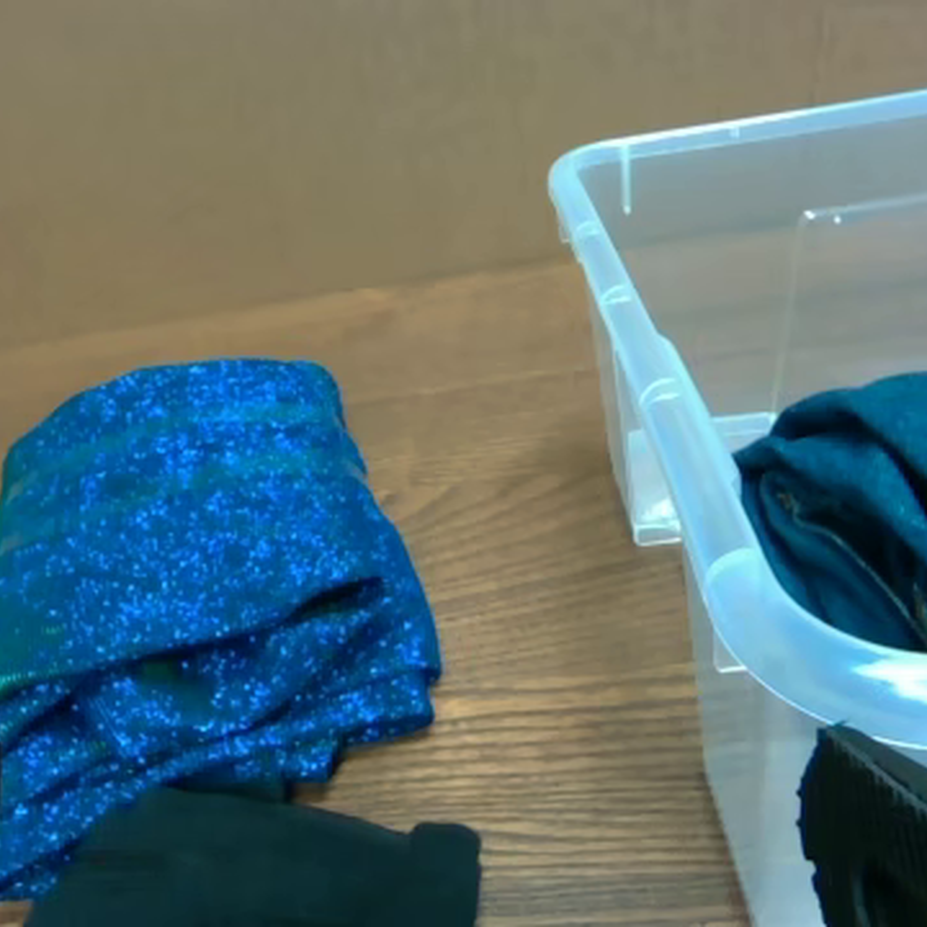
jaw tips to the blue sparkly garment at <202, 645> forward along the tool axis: 14.2 cm
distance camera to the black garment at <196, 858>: 22.4 cm
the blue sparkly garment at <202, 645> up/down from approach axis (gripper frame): 9.5 cm down
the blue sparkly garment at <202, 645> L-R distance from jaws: 6.1 cm to the left
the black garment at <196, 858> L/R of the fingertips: left
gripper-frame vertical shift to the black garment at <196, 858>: 12.1 cm down
